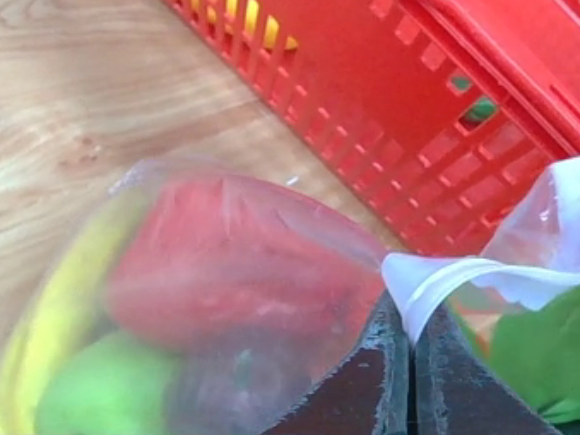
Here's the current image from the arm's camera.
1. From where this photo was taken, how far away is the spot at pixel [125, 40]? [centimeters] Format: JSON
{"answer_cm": 49.4}
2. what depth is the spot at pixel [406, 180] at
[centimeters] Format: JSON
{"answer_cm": 40.4}
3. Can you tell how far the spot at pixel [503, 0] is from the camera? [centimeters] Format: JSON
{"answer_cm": 55.5}
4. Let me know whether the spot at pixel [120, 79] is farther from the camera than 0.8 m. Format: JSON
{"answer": false}
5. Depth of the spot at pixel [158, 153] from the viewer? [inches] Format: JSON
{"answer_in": 18.7}
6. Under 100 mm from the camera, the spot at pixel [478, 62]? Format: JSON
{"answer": false}
